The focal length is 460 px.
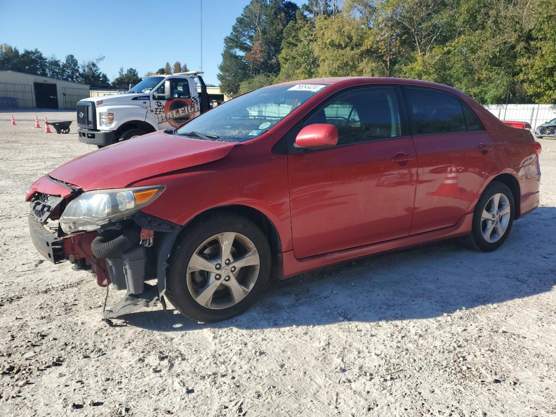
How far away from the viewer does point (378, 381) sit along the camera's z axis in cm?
266

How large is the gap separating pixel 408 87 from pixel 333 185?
141cm

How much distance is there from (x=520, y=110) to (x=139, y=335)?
3451 cm

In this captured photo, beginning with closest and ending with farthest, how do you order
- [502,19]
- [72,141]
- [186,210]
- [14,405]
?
[14,405] → [186,210] → [72,141] → [502,19]

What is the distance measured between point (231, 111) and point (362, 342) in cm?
234

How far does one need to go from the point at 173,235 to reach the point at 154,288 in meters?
0.44

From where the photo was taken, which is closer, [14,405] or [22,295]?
[14,405]

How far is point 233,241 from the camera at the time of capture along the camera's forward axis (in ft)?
11.0

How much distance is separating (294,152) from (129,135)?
9.16 meters

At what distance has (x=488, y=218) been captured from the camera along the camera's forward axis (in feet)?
15.8

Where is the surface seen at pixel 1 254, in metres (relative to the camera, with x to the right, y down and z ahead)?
(-2.77, 0.46, 4.64)

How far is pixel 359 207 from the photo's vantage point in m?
3.78

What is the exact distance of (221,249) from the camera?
3.23 metres

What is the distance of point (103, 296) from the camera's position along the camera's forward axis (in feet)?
12.3

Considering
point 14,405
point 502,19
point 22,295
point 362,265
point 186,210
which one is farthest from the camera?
point 502,19

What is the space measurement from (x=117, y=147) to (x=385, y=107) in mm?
2315

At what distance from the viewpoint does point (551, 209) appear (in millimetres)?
6883

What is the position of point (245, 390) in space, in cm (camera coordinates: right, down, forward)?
(-18, 101, 256)

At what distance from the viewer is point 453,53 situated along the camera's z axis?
36000 millimetres

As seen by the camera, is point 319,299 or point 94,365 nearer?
point 94,365

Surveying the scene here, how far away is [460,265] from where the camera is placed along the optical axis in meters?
4.55

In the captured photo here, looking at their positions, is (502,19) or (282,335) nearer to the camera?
(282,335)

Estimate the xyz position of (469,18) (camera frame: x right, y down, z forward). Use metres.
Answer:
(14.56, -14.46, 35.06)
